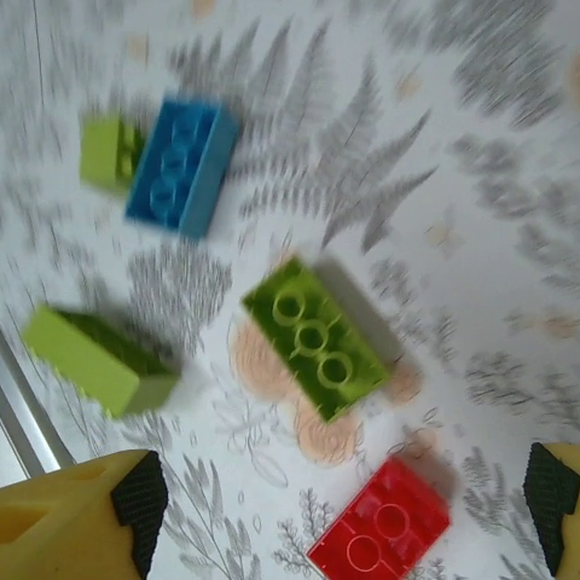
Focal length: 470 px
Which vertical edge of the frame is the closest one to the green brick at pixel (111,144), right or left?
left
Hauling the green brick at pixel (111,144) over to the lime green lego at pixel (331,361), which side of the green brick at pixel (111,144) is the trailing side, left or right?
left
